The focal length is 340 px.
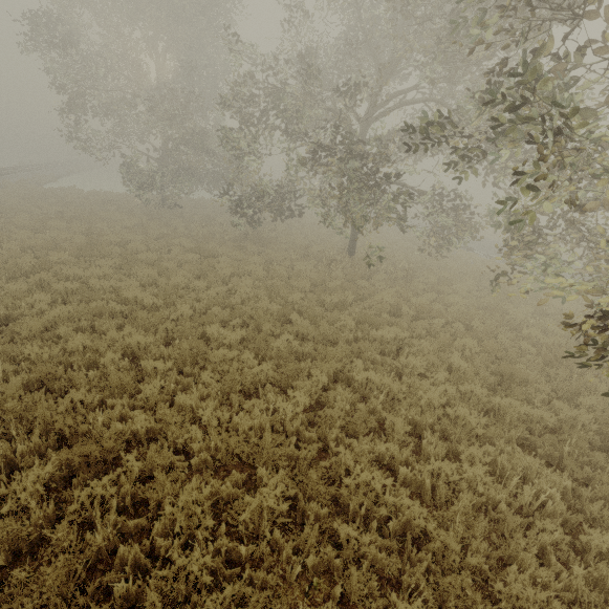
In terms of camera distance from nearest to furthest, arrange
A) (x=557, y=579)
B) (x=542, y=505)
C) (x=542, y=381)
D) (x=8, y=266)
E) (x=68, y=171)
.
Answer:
(x=557, y=579) < (x=542, y=505) < (x=542, y=381) < (x=8, y=266) < (x=68, y=171)

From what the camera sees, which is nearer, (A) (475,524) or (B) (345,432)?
(A) (475,524)

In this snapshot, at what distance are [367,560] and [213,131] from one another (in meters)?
25.3

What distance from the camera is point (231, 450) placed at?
198 inches

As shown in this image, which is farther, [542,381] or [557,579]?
[542,381]

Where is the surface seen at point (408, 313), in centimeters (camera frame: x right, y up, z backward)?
(355, -33, -1146)

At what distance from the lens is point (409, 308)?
11.9 metres

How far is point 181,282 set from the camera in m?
11.3

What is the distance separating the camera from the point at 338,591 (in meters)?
3.57

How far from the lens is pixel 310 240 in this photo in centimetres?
1969

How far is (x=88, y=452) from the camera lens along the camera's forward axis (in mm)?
4424

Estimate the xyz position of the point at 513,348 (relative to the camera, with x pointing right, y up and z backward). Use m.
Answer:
(5.65, -1.19, -9.08)

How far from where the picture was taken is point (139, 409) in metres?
6.03

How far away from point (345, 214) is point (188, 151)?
40.2 ft

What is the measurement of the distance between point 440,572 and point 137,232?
18.5 metres

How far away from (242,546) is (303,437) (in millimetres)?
2143

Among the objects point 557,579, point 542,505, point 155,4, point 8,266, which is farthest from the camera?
point 155,4

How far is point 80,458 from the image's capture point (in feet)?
14.4

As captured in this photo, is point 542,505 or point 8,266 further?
point 8,266

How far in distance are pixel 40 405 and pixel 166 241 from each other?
11.5 m

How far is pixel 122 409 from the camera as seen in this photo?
5.86m

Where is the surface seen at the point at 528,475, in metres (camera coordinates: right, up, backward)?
(3.60, -2.74, -5.38)

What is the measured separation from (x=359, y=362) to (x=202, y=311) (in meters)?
4.73
